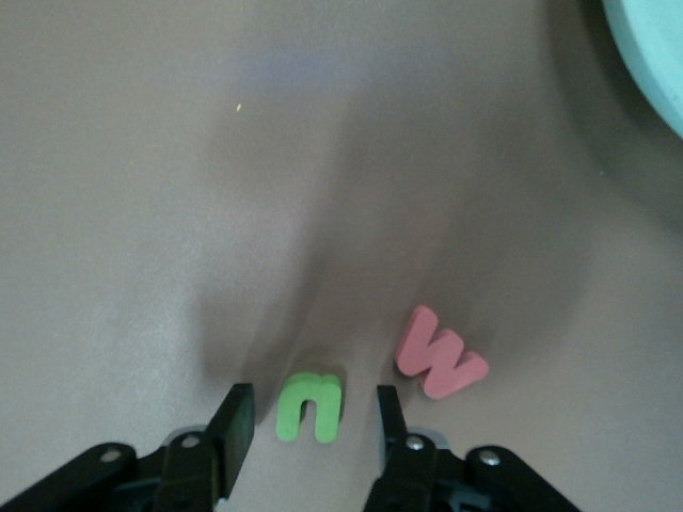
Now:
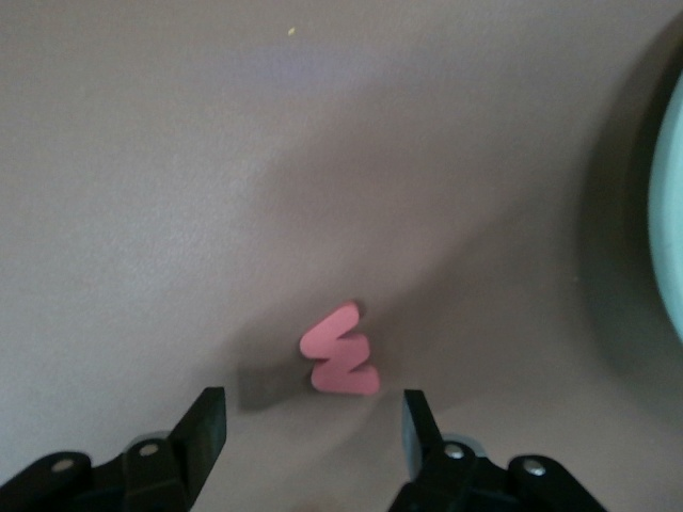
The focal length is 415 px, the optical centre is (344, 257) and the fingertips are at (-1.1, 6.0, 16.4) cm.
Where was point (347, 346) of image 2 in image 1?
[440, 347]
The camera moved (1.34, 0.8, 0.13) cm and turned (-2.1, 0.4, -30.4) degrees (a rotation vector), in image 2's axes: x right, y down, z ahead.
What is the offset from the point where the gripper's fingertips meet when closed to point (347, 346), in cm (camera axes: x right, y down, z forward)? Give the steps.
Match in image 1: (440, 347)
Lens distortion: small
Without the rotation = (440, 347) rotated by (2.1, -0.4, 30.4) degrees = (382, 367)
Disparity in x = 382 − 347 = 35 px
Pixels from centre = 382 − 344 = 38 px
Depth = (focal length × move right − pixels from centre × move ahead) / disparity = (415 × 1.34 − 38 × 0.13) / 35 = (556.1 − 4.94) / 35 = 551.16 / 35 = 15.7 cm
Right of the camera = (x − centre x) × depth / focal length = (347 − 344) × 15.7 / 415 = 0.1 cm
Down from the camera = (y − centre y) × depth / focal length = (346 − 257) × 15.7 / 415 = 3.4 cm
From the fingertips = (right, down, depth) − fingertips = (0.1, 3.4, 15.7) − (-1.1, 6.0, 16.4) = (1.2, -2.6, -0.7) cm
Would the fingertips close on that exact spot? no
